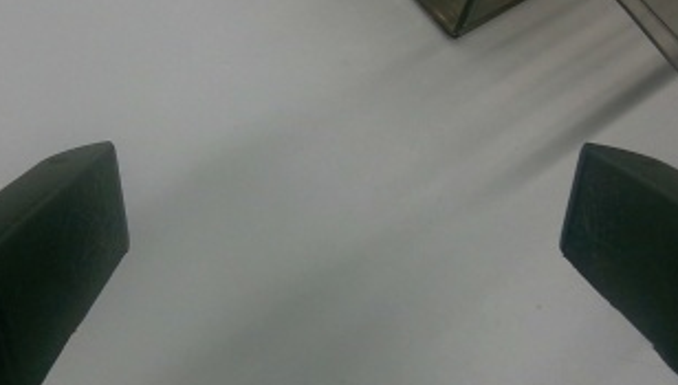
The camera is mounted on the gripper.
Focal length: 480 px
Find the distance between the surface at (291, 137) and the camera. In meters, please. 0.194 metres
Compute the norm of the vector from the surface at (128, 102) to the surface at (610, 245). In meters, please. 0.180 metres
What's the camera's distance to the surface at (663, 135)? In meters, please. 0.207 metres
Camera distance of the surface at (610, 245)? In meters, please. 0.085 metres
In three-dimensional space, how far apart are the surface at (652, 287) and the surface at (291, 137)? In meters, please. 0.141 metres
Could you estimate how much farther the surface at (549, 207) is from the camera than the surface at (652, 287)? In meters, please. 0.115 metres
depth from camera for the surface at (637, 100)
In meters, please. 0.212 metres
